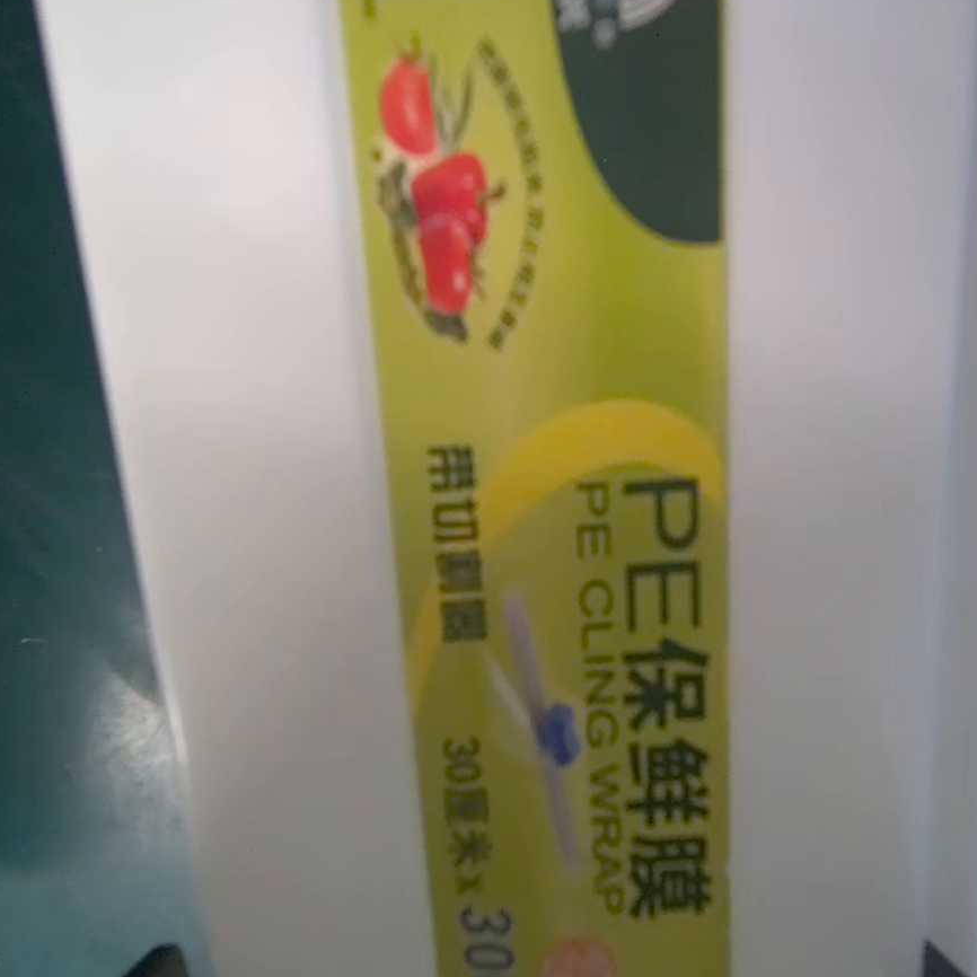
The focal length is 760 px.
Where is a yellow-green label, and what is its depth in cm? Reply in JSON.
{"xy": [529, 46], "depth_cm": 5.9}
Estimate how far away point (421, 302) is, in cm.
6.3
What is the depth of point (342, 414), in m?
0.066
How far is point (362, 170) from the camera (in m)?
0.061
